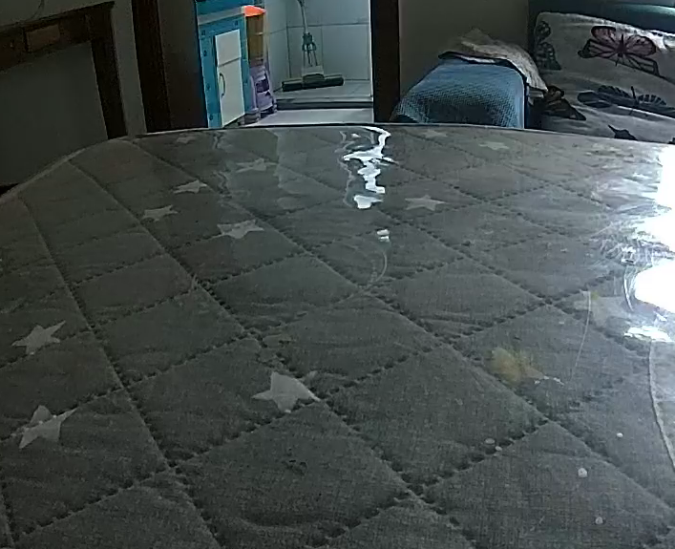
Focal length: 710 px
### Can you tell how far the spot at pixel (214, 251) is from the camera?
1) 178 mm 2) 354 mm
2

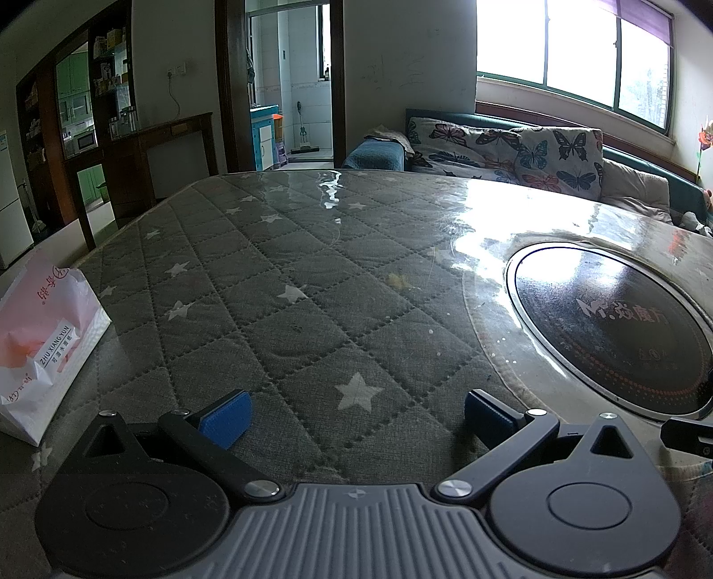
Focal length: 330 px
### Can you tell how far the spot at pixel (617, 232) is from the camera?
1) 366 mm 2) 206 mm
1

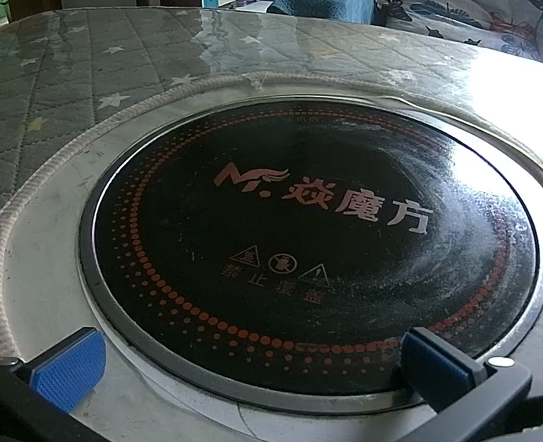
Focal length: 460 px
### Can you tell how far the spot at pixel (295, 35) is from the camera?
1) 78 mm 2) 250 mm 3) 140 mm 4) 447 mm
4

